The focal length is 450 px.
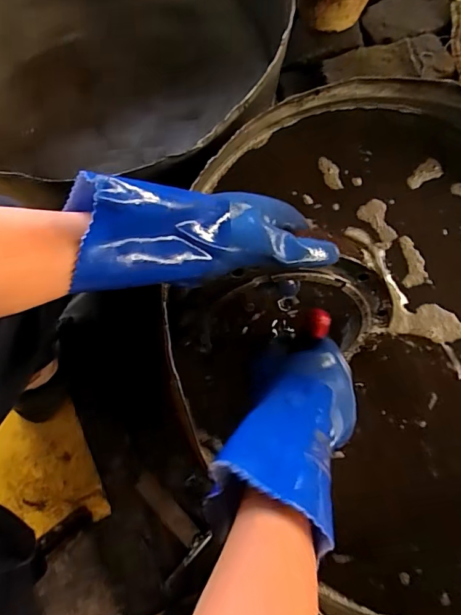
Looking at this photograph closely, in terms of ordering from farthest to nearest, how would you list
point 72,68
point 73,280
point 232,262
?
point 72,68 > point 232,262 > point 73,280

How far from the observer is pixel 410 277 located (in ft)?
1.839

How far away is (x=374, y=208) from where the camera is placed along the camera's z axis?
22.53 inches

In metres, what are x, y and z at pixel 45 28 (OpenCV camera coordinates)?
(-0.341, -0.515, 0.758)

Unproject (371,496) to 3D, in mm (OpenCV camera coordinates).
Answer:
(144, 192, 509)

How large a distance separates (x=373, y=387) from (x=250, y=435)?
0.809 ft

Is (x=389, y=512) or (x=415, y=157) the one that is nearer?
(x=389, y=512)

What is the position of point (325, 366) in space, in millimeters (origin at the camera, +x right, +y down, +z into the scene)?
(79, 47, 398)

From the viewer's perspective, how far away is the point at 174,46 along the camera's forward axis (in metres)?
0.769

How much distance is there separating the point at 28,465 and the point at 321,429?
609mm

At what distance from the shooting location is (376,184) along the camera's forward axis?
22.93 inches

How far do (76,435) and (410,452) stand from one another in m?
0.541

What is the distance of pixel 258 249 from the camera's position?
37.8 cm

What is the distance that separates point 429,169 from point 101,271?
1.491ft

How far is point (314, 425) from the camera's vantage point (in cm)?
35.8

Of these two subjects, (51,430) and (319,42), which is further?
(319,42)

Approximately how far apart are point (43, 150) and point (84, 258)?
1.595ft

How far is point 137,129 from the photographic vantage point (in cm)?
72.1

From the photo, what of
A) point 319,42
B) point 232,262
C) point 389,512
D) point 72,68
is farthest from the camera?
point 319,42

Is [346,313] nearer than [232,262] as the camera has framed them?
No

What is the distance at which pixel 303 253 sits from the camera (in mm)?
382

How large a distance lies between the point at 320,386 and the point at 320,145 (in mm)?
345

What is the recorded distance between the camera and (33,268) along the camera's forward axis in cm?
32.6
